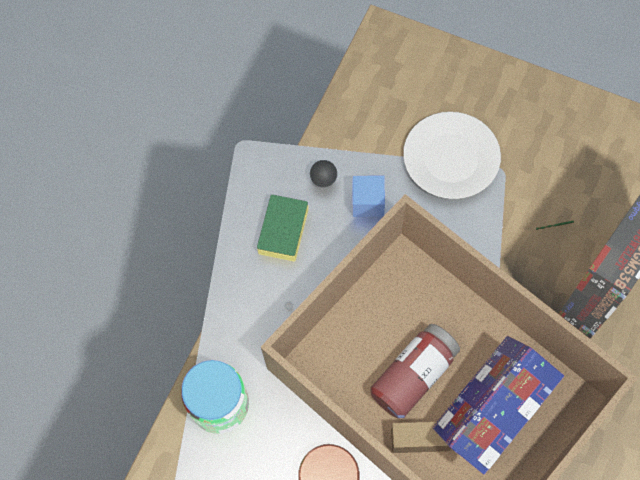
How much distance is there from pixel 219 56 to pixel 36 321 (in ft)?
2.763

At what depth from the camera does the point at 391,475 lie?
1334mm

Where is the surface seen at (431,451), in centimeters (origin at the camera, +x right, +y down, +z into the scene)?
(15.6, 29.5, 137.2)

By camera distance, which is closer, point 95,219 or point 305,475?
point 305,475

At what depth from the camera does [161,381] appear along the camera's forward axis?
7.541ft

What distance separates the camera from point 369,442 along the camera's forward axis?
4.154 ft

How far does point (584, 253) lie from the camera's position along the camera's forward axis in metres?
1.484

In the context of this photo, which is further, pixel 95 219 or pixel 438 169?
pixel 95 219

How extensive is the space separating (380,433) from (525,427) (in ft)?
0.671

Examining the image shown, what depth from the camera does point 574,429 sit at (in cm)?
138.3

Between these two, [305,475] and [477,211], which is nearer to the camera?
[305,475]

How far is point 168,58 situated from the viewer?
2624mm

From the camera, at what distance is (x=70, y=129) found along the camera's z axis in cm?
255.1

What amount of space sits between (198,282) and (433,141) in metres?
0.993

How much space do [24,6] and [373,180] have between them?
1602 mm

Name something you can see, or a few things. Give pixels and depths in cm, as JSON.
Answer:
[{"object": "plate", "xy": [452, 155], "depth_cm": 154.4}, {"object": "block", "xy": [368, 196], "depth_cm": 147.4}]

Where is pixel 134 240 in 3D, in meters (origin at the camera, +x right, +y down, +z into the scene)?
(-0.459, 0.001, 2.432)

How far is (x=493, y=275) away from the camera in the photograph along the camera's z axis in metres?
1.359
